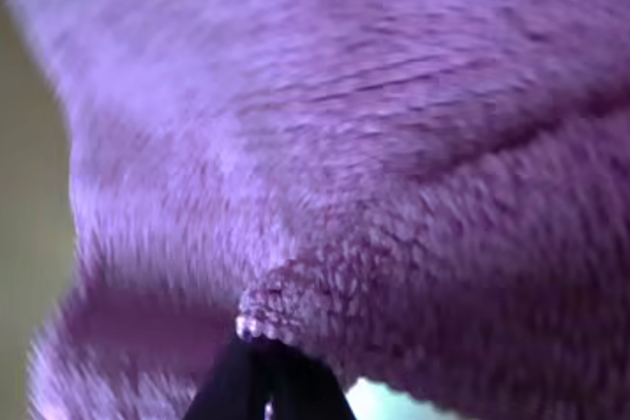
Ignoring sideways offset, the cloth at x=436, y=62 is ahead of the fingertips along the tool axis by 4.0 cm.
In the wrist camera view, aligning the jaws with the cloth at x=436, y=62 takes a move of 3.4 cm right and 4.0 cm up.
